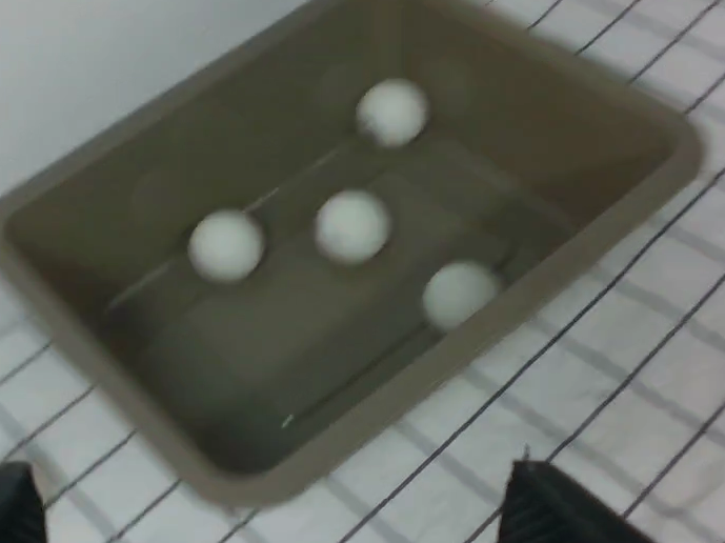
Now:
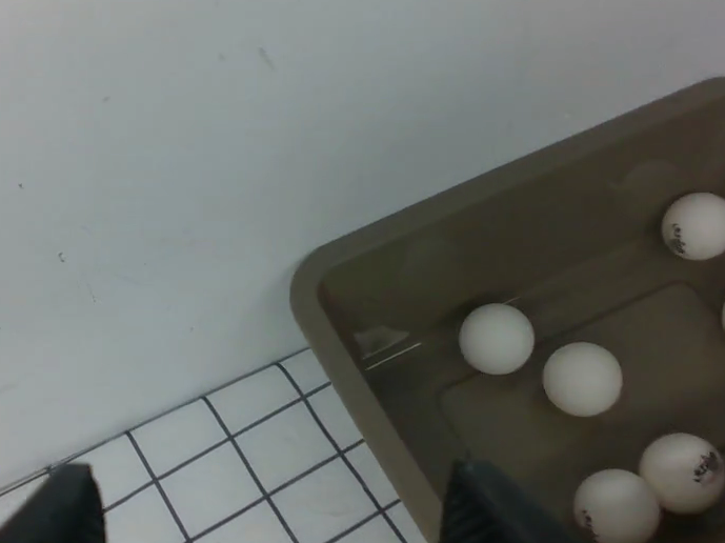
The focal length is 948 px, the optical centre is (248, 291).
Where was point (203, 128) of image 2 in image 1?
out of view
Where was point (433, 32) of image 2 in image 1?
out of view
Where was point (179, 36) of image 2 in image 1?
out of view
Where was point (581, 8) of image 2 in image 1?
out of view
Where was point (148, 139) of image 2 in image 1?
out of view
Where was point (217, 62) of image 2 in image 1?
out of view
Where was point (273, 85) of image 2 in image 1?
out of view
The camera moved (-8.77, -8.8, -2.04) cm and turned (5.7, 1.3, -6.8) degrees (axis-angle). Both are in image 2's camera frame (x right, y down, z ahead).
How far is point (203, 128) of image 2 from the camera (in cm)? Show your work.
Match in image 1: out of view, so can't triangulate
Depth ≈ 37.7 cm
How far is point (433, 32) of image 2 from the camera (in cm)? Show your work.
Match in image 1: out of view, so can't triangulate
Depth ≈ 39.6 cm
